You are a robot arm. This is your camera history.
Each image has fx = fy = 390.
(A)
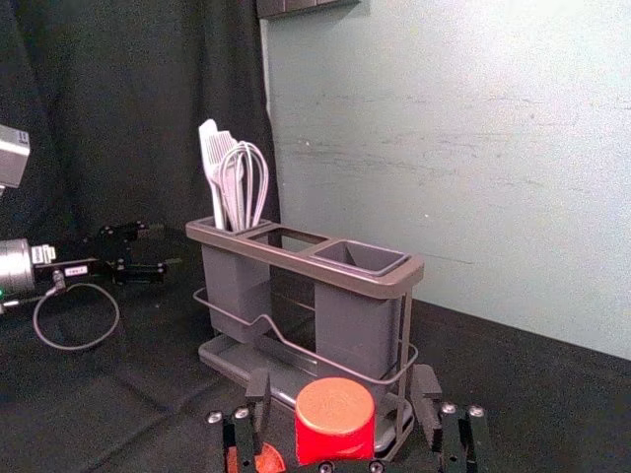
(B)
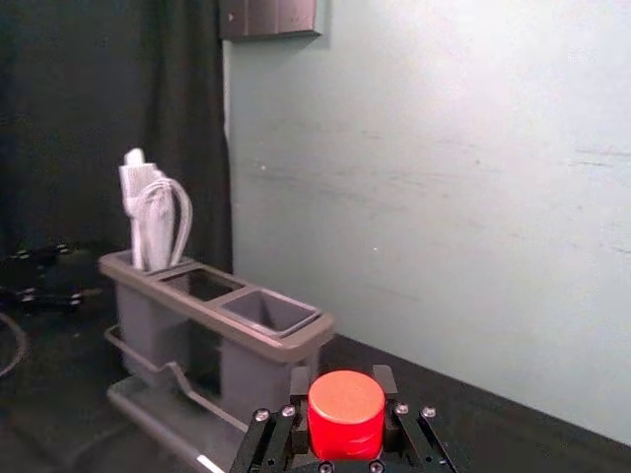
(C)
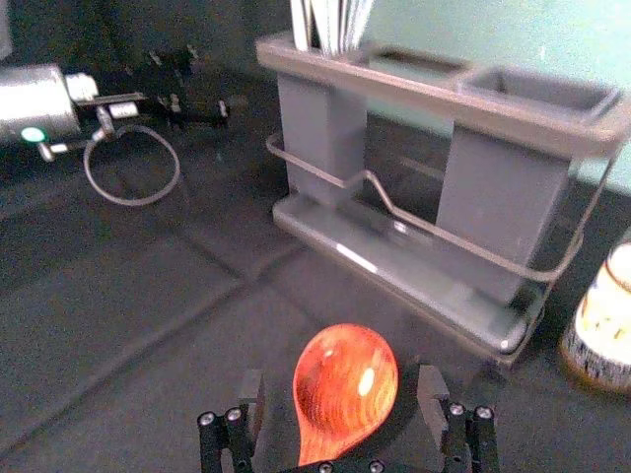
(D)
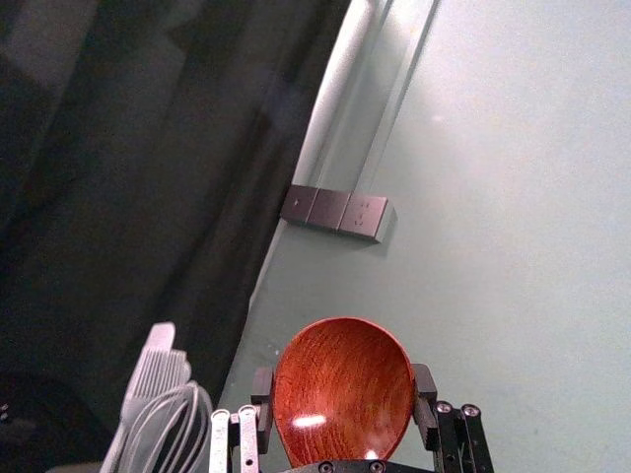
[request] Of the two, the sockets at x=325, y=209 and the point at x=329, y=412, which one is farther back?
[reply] sockets at x=325, y=209
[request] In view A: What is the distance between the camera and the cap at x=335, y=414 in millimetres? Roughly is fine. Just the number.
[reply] 135
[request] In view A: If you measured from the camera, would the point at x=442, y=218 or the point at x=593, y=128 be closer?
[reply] point at x=593, y=128
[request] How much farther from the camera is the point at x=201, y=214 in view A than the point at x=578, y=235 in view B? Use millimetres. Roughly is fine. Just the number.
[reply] 329
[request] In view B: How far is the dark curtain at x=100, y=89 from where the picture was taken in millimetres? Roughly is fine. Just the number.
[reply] 786
